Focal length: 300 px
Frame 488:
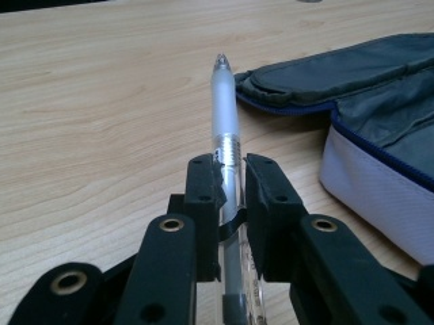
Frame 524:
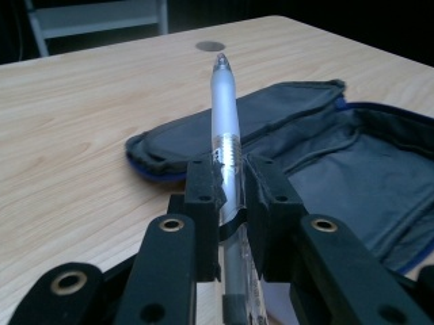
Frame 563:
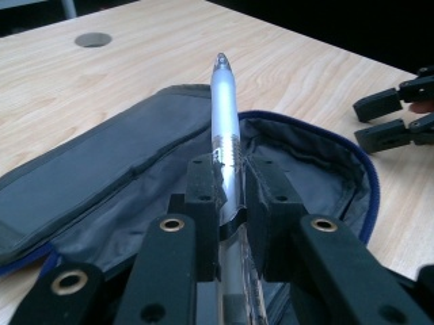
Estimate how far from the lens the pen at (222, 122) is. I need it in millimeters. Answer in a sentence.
The z-distance from the camera to the pen at (222, 122) is 119 mm.
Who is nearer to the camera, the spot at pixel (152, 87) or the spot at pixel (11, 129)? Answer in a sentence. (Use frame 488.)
For the spot at pixel (152, 87) versus the spot at pixel (11, 129), closer to the camera is the spot at pixel (11, 129).
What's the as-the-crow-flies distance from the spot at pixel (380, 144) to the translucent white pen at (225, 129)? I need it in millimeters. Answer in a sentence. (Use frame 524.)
As the crow flies, the spot at pixel (380, 144) to the translucent white pen at (225, 129) is 234 mm.
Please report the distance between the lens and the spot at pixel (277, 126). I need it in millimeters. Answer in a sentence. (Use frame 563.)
The estimated depth of the spot at pixel (277, 126) from the camera is 245 mm.
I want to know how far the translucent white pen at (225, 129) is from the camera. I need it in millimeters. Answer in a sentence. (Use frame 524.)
Measured from the camera, the translucent white pen at (225, 129) is 116 mm away.
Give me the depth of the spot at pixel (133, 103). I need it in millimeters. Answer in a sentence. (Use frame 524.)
Along the camera's viewing axis, the spot at pixel (133, 103) is 339 mm out.
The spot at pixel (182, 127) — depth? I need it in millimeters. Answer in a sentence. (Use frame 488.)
The photo places the spot at pixel (182, 127) at a depth of 220 mm.
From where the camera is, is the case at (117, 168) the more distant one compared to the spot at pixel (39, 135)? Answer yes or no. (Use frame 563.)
no
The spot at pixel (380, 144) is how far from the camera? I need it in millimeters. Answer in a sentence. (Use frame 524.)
The spot at pixel (380, 144) appears at a camera distance of 292 mm.
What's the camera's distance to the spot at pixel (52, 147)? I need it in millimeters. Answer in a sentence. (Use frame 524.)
The spot at pixel (52, 147) sits 270 mm from the camera.
